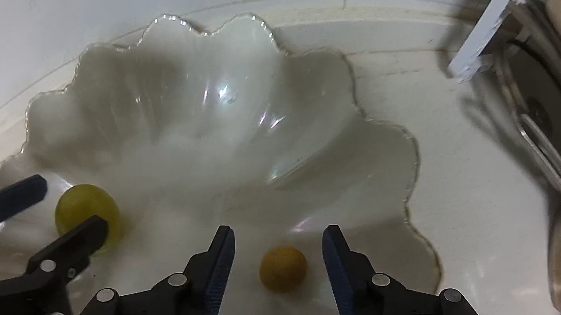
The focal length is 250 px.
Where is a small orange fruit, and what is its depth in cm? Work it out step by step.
Pixel: (283, 268)
Edge pixels: (258, 269), (308, 269)
Span in the image = 308 - 258 = 50 px
Physical span ≈ 2.7 cm
Distance = focal length * physical span / span in the image = 250 * 2.7 / 50 = 13.5 cm
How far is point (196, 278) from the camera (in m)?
0.08
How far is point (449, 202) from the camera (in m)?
0.17
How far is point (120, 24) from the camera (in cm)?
14.5
